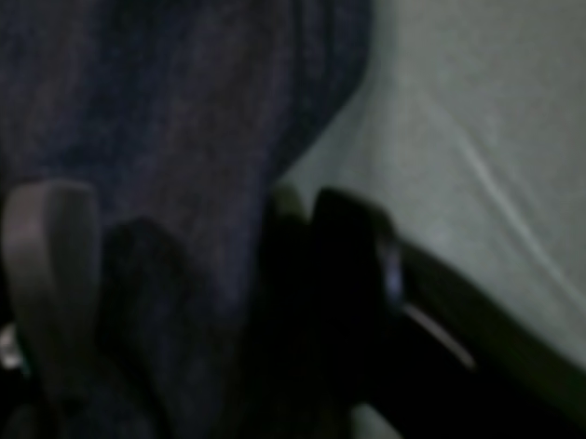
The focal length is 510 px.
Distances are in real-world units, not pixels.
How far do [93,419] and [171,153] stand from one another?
5.9 cm

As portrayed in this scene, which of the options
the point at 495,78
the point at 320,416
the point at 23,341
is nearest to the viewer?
the point at 23,341

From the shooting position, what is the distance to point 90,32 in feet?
0.378

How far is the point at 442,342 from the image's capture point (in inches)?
2.87

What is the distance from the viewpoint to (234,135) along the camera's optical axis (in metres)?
0.109

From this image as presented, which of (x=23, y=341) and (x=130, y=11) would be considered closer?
(x=23, y=341)

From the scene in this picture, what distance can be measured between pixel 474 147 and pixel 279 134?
44 mm

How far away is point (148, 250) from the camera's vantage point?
4.06 inches

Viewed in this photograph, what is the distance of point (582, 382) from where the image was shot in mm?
67

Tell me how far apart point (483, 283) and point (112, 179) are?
3.29 inches

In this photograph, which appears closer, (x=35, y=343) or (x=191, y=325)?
(x=35, y=343)

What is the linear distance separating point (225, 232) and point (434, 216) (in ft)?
0.155

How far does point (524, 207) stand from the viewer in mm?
119

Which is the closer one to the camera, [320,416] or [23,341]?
[23,341]

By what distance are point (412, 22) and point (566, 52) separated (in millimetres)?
33

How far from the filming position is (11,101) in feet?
0.390

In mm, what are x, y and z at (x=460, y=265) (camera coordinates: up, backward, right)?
(-10, -118, 35)

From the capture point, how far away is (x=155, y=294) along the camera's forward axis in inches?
3.99

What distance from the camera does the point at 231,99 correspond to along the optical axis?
11.1 cm

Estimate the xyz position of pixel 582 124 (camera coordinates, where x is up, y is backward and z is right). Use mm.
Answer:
(20, -122, 60)

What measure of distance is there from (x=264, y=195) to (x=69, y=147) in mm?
46

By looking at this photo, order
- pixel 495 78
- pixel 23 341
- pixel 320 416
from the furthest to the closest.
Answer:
pixel 495 78, pixel 320 416, pixel 23 341

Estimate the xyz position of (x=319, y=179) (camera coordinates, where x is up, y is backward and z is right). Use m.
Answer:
(0.008, -0.110, 0.005)
